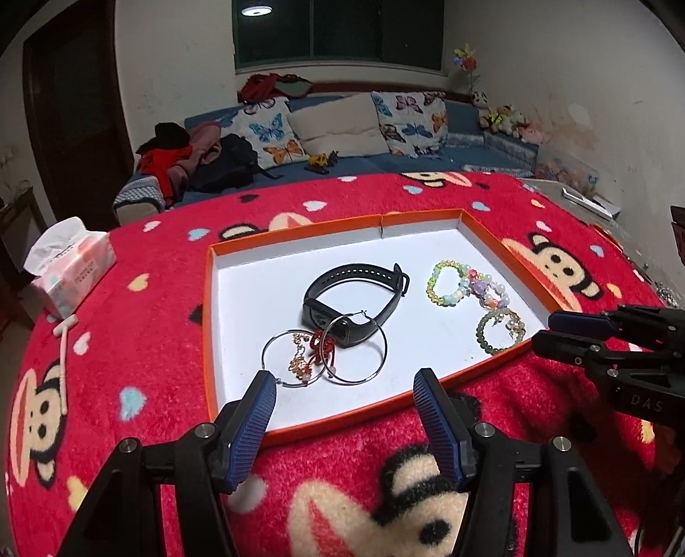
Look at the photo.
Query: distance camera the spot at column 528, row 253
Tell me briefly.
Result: That's 0.322 meters.
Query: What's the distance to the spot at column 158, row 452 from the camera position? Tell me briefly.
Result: About 0.061 meters from the camera.
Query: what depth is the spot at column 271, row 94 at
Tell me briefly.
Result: Roughly 1.511 meters.
